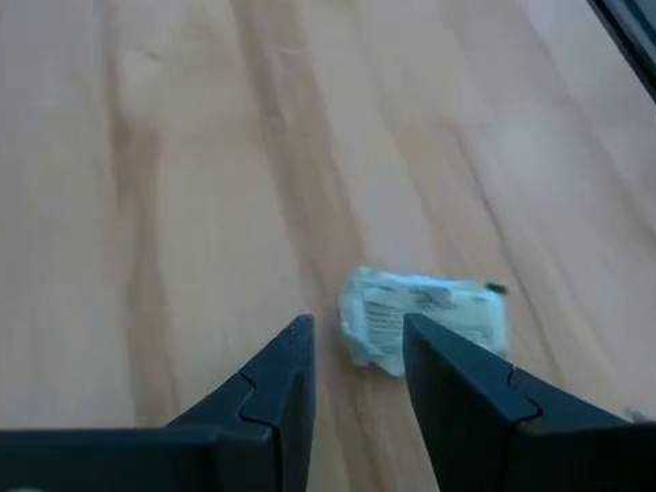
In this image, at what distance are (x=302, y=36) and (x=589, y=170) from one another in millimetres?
129

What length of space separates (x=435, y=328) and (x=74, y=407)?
0.285 feet

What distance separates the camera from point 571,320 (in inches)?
5.80

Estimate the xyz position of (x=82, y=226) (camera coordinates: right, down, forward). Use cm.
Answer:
(-7.0, -0.6, 12.4)

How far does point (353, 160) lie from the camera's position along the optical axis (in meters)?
0.156

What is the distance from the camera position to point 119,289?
4.66 inches

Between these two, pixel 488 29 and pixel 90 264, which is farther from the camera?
pixel 488 29

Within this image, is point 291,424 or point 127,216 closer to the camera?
point 291,424

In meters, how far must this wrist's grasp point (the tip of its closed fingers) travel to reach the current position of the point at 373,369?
0.022

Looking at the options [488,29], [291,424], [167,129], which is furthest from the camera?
[488,29]

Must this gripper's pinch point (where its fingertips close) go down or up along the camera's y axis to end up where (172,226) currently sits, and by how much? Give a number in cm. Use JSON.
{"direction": "up", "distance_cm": 2.6}

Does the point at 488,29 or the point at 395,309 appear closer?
the point at 395,309

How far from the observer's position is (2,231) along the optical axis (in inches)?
4.63

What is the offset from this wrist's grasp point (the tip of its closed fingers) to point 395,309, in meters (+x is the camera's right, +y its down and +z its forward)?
(0.012, -0.002, 0.015)

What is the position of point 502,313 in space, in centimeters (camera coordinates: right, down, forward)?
(5.2, 2.0, 13.2)

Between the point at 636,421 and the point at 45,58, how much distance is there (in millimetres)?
224

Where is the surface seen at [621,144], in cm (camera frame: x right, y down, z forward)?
(12.7, -4.4, 19.4)

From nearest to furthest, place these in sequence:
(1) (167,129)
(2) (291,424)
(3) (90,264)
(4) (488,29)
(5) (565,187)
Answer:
(2) (291,424) < (3) (90,264) < (1) (167,129) < (5) (565,187) < (4) (488,29)

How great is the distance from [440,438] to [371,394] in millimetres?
40

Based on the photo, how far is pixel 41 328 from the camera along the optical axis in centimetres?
10.9

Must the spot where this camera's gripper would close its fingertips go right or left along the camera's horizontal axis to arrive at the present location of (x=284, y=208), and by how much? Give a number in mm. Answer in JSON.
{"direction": "left", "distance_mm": 21}

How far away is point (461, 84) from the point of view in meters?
0.189

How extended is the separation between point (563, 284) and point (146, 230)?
0.137m

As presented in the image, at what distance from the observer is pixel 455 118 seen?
0.178m

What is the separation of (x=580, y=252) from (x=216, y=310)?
12.9cm

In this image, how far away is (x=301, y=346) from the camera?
0.085 m

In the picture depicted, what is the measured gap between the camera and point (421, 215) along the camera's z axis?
0.153 metres
